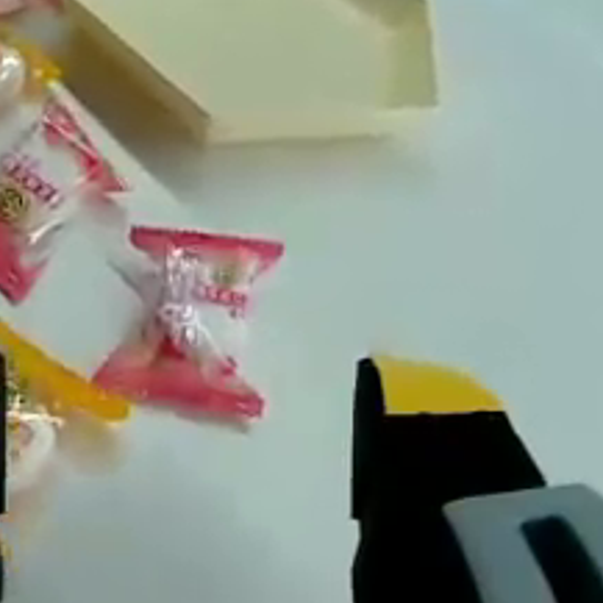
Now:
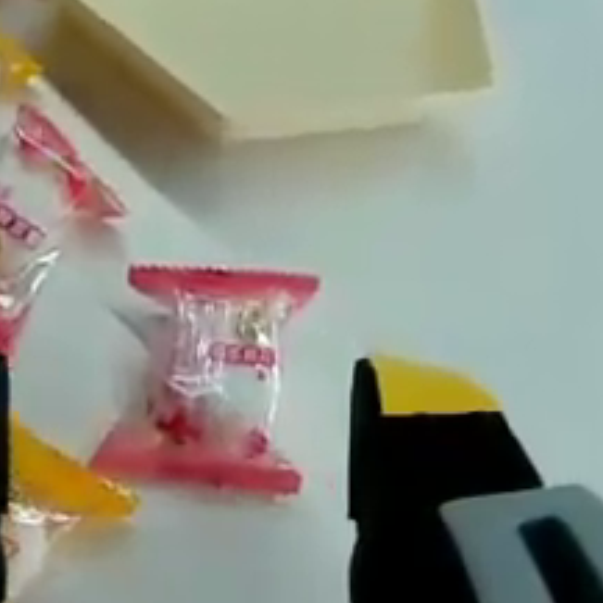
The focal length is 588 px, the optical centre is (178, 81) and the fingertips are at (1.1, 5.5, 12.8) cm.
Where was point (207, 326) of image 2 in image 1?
[191, 273]
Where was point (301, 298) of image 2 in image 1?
[268, 260]
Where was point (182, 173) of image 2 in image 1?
[169, 162]
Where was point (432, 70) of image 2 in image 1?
[389, 92]
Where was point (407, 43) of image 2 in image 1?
[369, 69]
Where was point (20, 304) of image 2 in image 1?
[41, 255]
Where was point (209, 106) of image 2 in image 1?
[201, 110]
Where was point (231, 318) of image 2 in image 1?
[210, 270]
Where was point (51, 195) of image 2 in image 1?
[71, 168]
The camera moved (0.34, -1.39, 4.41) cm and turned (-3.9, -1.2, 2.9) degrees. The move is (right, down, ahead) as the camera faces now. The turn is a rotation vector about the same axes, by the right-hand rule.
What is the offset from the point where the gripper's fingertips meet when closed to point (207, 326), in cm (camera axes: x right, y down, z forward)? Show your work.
Same point in image 1: (191, 273)
Lens distortion: too large to triangulate
Estimated depth: about 13.6 cm
Right of the camera: about 0.7 cm
Down from the camera: about 6.1 cm
From the fingertips = (right, down, depth) - fingertips = (0.7, 6.1, 13.6) - (1.1, 5.5, 12.8) = (-0.4, 0.6, 0.8) cm
Between the fingers? maybe
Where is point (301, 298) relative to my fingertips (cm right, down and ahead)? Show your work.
Same point in image 1: (268, 260)
Lens distortion: too large to triangulate
Estimated depth: about 14.9 cm
Right of the camera: about 3.3 cm
Down from the camera: about 5.9 cm
From the fingertips = (right, down, depth) - fingertips = (3.3, 5.9, 14.9) - (1.1, 5.5, 12.8) = (2.2, 0.4, 2.1) cm
Between the fingers? no
